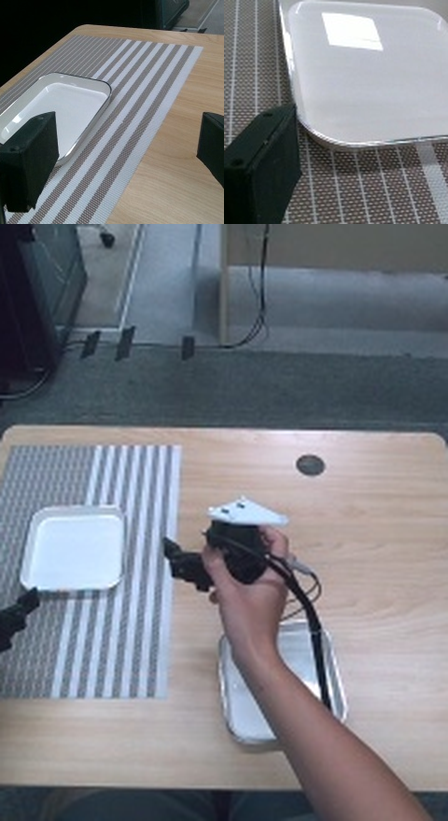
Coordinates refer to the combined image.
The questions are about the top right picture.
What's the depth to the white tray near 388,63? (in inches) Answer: 9.0 in
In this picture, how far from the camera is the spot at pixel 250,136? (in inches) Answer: 3.2 in
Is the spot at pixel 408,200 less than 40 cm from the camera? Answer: Yep
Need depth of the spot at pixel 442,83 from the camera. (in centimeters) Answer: 22.5 cm
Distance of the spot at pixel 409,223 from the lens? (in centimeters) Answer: 16.0 cm
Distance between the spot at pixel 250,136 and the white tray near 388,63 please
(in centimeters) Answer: 16.3 cm
